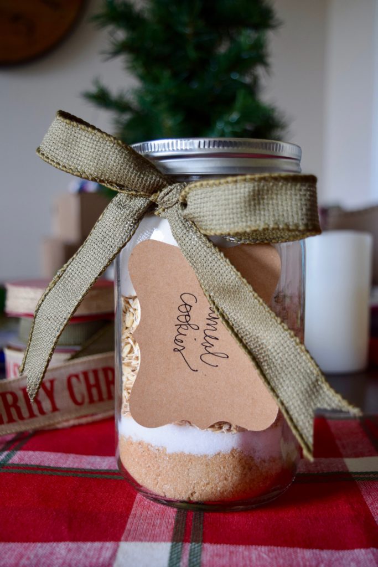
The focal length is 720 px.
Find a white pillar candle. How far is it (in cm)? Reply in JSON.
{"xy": [337, 299], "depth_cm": 63.1}
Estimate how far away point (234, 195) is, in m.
0.35
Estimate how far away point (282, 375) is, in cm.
35.3
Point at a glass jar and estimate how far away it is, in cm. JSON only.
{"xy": [220, 444], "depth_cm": 37.7}
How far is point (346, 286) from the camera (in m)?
0.63
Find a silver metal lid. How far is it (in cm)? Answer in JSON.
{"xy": [221, 156], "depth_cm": 37.1}
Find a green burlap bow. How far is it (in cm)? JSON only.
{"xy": [210, 267], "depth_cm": 36.3}
